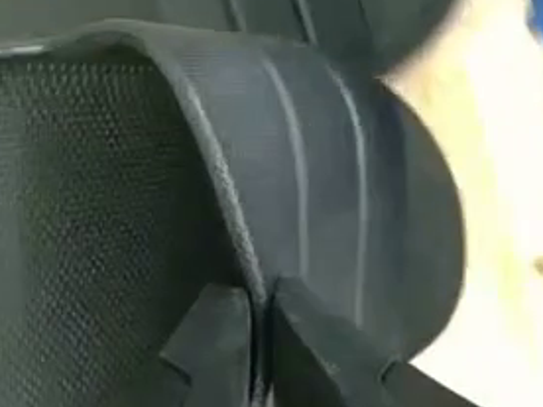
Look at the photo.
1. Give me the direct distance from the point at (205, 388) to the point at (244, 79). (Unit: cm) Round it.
7 centimetres
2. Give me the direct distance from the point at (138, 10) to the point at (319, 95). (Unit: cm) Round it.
12 centimetres
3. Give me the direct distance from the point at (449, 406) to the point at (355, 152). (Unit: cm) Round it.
10 centimetres
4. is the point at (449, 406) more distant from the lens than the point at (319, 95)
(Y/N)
N
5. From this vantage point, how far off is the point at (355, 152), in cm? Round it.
16 centimetres
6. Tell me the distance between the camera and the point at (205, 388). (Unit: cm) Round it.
7 centimetres
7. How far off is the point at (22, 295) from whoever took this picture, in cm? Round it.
14 centimetres
